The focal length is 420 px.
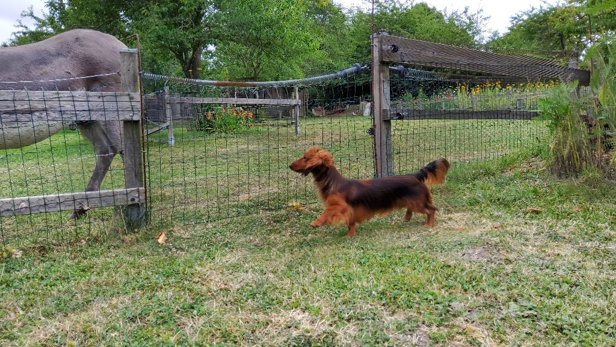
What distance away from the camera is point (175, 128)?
11.1m

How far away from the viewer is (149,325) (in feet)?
8.40

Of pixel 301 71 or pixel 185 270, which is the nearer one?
pixel 185 270

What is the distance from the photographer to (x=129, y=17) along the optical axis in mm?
14742

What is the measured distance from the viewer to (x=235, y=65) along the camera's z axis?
2059cm

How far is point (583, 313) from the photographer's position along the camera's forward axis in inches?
97.5

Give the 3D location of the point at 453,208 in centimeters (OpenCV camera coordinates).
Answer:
(167, 40, 488)

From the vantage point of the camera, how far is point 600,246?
136 inches

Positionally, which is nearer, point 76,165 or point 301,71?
point 76,165

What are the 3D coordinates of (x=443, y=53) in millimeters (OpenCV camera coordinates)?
(1752, -1550, 5477)

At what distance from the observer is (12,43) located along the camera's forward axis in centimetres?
2862

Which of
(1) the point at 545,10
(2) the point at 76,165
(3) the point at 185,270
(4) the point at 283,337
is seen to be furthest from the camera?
(1) the point at 545,10

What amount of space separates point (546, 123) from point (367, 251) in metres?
3.74

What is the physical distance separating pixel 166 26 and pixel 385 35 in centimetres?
957

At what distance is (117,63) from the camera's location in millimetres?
5141

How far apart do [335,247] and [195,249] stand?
1.27 m

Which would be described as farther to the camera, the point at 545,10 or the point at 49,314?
the point at 545,10

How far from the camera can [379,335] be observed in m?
2.35

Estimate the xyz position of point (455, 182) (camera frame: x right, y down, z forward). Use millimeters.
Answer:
(2023, 128, 5809)

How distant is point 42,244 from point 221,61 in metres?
18.6

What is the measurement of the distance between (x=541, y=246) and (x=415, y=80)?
3237 mm

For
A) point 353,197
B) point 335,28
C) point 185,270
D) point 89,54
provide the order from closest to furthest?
point 185,270, point 353,197, point 89,54, point 335,28

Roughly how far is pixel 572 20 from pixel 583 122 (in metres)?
15.2
